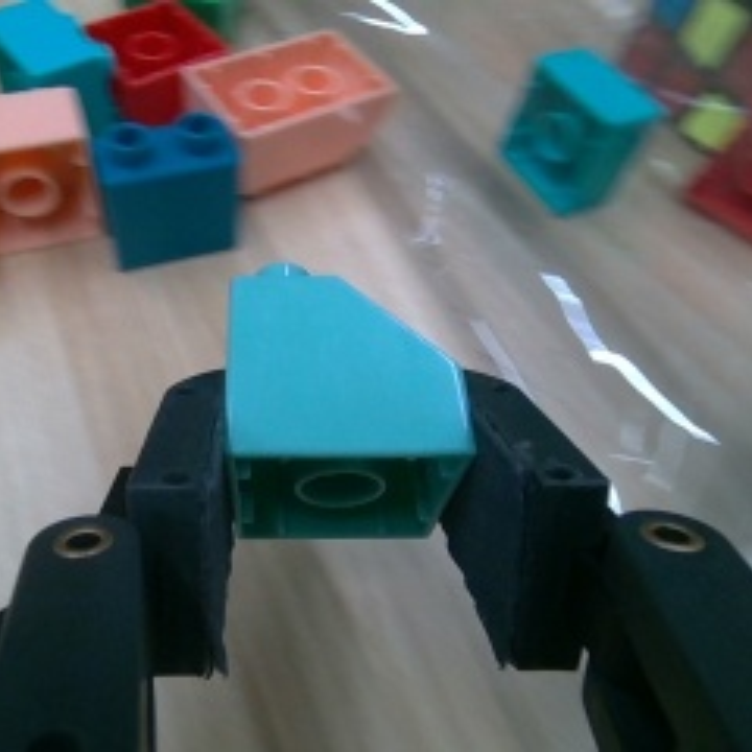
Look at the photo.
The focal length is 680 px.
Comparing the multicoloured puzzle cube at (712, 48) and the teal block at (349, 412), the more distant object is the multicoloured puzzle cube.
The width across the dark blue block at (167, 164) works out to 30 mm.
The teal block at (349, 412) measures 26 mm across.
